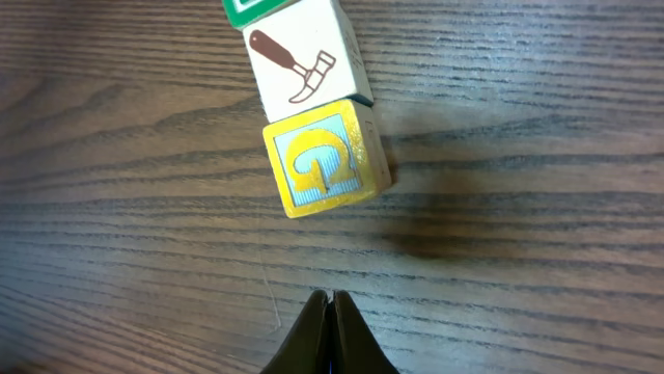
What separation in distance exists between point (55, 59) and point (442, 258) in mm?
203

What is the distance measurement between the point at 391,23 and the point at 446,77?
0.03 m

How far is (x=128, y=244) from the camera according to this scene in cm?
16.6

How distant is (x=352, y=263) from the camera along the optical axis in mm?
133

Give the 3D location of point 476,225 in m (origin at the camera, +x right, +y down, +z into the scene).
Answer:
(0.052, 0.014, 0.118)

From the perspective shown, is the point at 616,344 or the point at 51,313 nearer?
the point at 616,344

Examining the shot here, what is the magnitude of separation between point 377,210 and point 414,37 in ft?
0.20

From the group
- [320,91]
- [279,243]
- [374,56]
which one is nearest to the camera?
[320,91]

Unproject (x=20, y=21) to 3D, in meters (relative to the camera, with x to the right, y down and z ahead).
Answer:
(-0.156, -0.083, 0.169)

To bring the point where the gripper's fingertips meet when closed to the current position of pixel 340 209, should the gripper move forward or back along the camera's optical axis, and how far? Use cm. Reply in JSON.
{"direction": "forward", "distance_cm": 3.7}

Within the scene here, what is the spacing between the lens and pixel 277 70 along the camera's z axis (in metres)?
0.10

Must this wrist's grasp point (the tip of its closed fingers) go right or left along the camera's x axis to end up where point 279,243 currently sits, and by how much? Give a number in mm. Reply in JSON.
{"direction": "left", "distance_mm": 20}

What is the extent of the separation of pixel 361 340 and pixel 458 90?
0.09 m

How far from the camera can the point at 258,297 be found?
0.15m

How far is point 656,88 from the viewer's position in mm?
99

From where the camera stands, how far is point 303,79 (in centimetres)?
9.8

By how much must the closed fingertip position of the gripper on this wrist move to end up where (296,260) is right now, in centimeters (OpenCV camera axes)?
(-1.3, -0.4, 4.5)

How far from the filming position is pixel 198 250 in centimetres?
15.4

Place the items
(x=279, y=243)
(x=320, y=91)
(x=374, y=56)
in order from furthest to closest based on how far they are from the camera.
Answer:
(x=279, y=243) → (x=374, y=56) → (x=320, y=91)

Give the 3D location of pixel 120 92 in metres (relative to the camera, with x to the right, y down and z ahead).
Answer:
(-0.098, -0.043, 0.157)

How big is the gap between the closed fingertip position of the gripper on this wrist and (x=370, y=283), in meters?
0.04

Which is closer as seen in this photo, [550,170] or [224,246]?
[550,170]

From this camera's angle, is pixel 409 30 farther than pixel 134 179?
No

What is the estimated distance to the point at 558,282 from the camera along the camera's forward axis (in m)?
0.11

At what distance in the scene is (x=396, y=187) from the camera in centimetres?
12.4

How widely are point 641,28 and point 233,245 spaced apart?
160 millimetres

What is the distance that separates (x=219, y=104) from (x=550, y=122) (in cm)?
12.3
